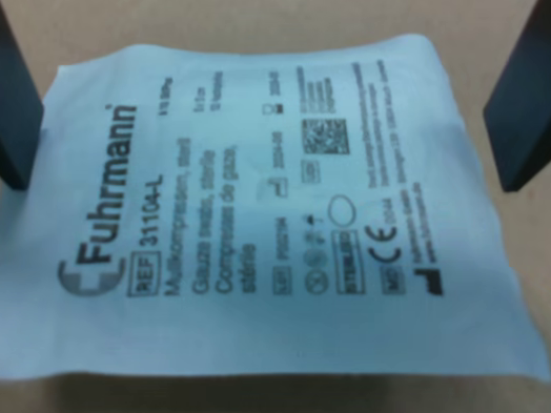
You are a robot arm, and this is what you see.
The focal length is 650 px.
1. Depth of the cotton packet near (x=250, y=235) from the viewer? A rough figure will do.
approx. 4 in
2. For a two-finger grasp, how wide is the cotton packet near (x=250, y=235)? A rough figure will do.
approx. 3 in
